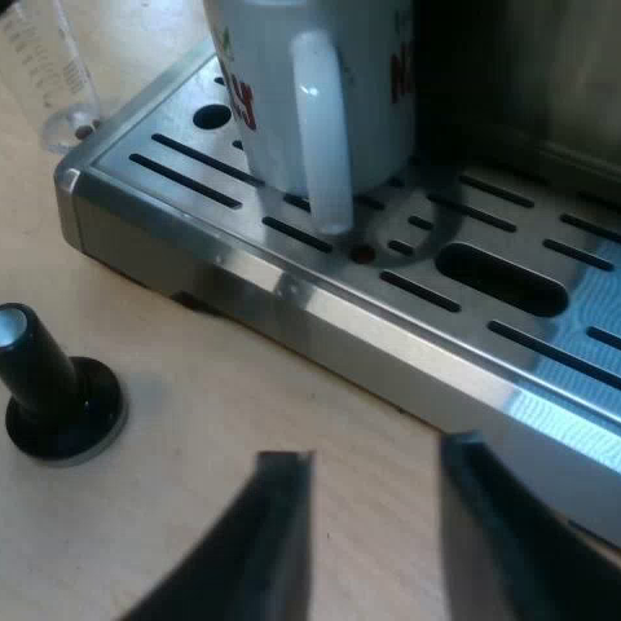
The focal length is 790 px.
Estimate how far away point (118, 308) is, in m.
0.390
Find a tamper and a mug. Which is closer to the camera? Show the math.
Tamper: at (65, 413), depth ≈ 33.5 cm
Mug: at (317, 71), depth ≈ 26.8 cm
Comparison: 26.8 < 33.5
Closer to the camera: mug
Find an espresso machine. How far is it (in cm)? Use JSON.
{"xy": [542, 290], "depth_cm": 31.6}
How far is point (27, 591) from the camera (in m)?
0.310
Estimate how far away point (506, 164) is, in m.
0.354
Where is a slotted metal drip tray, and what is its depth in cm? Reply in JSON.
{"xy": [604, 311], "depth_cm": 30.3}
